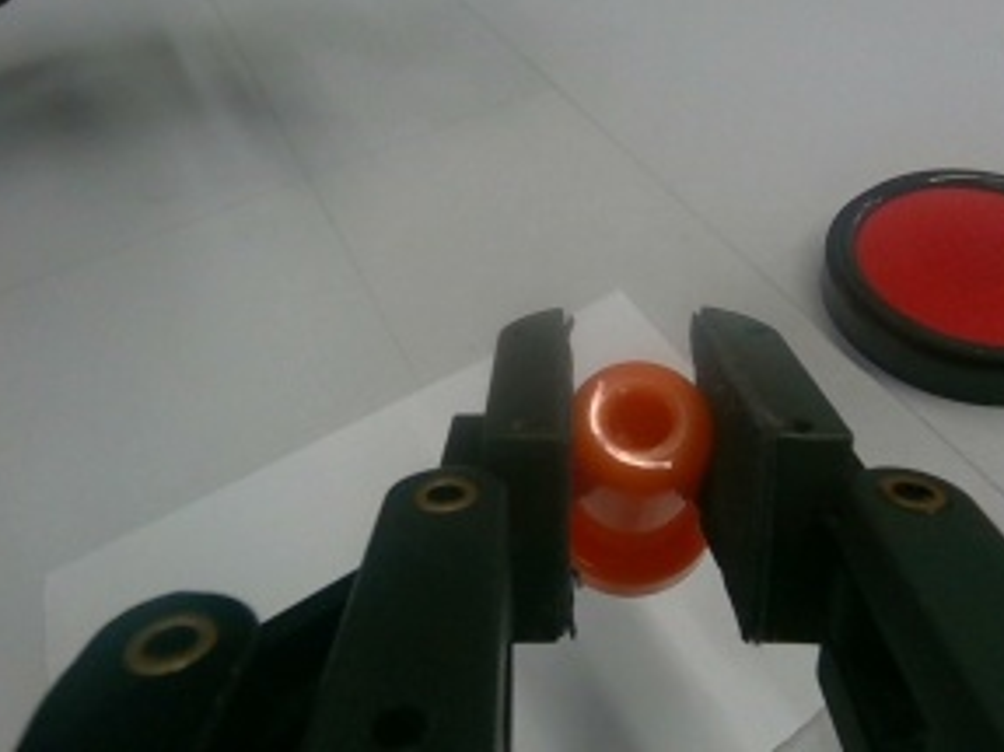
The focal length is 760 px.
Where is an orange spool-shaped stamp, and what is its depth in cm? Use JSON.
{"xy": [641, 414], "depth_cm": 9.2}
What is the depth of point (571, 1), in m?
0.316
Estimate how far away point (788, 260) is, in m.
0.204
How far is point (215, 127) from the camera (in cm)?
27.7
